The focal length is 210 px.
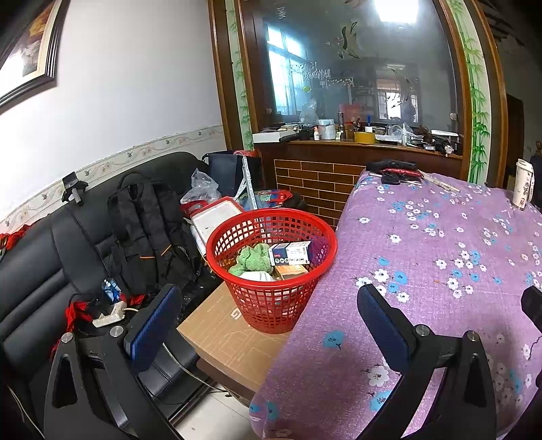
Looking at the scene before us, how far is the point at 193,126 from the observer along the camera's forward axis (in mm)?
1353

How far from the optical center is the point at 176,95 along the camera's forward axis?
1.162 metres

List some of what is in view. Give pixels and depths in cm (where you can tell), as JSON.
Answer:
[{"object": "black backpack", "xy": [152, 230], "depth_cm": 68.6}, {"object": "crumpled green cloth", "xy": [254, 259], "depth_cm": 35.9}, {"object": "white power strip", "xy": [110, 316], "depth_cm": 55.7}, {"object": "black sofa", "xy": [40, 270]}, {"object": "white-and-blue carton", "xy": [291, 254], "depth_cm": 37.6}, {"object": "brown cardboard box", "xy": [223, 334], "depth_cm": 36.8}]

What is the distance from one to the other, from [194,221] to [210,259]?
0.666 metres

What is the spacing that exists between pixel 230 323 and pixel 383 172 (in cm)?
64.6

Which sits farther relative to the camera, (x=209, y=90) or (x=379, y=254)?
(x=209, y=90)

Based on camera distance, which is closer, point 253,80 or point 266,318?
point 266,318

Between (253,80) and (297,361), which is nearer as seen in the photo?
(297,361)

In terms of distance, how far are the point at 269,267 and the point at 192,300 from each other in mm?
399

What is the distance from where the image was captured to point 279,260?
0.386 metres

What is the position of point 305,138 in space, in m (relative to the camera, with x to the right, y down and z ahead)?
(0.197, -0.483, 1.074)

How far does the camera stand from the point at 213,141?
1.544 meters

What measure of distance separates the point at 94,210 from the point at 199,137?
0.969 m

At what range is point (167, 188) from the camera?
29.83 inches

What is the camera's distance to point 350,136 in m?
1.002

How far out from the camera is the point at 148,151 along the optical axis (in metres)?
1.103

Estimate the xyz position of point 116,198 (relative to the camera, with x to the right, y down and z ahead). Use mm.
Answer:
(-589, -105, 638)

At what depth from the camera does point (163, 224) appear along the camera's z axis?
27.71 inches
